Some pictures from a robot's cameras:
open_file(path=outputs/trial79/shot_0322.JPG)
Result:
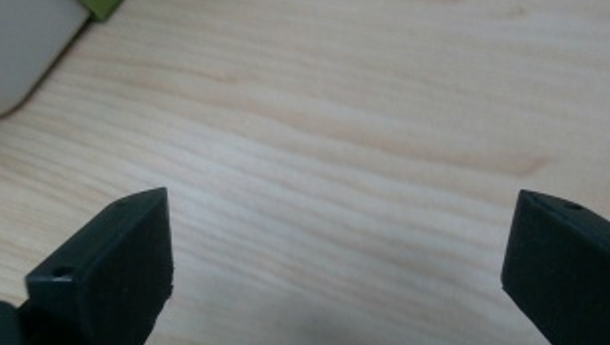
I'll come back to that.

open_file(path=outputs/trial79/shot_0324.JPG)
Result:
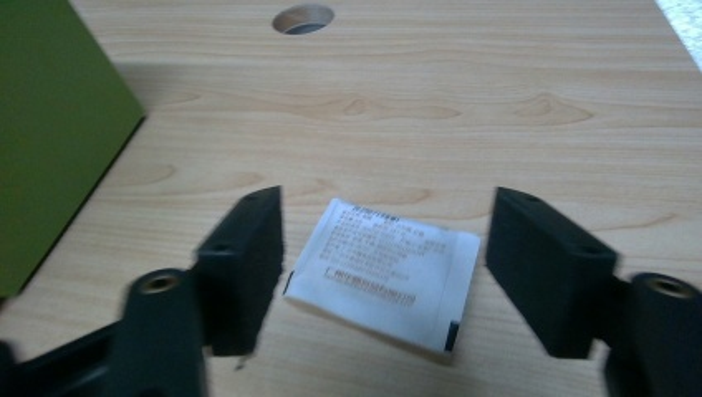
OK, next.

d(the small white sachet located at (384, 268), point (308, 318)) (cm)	3.4
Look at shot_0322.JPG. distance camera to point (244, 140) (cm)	17.7
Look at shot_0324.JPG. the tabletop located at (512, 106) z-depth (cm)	19.4
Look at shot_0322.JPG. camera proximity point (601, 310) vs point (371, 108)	point (601, 310)
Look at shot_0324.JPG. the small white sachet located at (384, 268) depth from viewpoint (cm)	14.0
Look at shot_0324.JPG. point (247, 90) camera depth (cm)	23.1
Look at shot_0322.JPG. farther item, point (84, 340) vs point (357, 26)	point (357, 26)
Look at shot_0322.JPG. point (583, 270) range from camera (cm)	7.5
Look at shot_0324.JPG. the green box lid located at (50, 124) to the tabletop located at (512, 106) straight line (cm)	22.6
